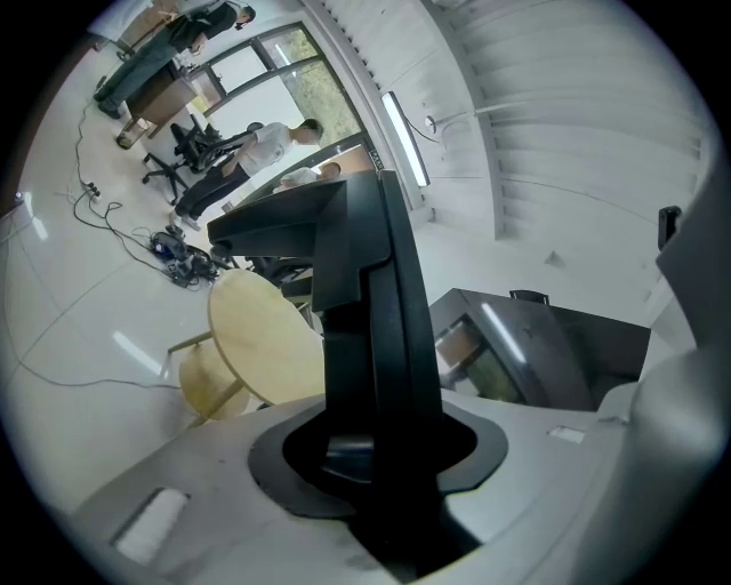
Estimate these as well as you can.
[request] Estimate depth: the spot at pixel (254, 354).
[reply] 14.7 inches
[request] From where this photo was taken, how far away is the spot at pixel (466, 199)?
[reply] 70.3 inches
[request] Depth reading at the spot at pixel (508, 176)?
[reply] 45.1 inches
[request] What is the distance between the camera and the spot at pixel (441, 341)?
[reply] 33.1 inches
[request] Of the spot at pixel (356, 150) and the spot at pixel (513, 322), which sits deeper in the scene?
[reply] The spot at pixel (356, 150)
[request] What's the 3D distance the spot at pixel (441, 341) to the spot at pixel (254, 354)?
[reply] 32.3 inches
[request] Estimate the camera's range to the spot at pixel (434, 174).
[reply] 77.3 inches
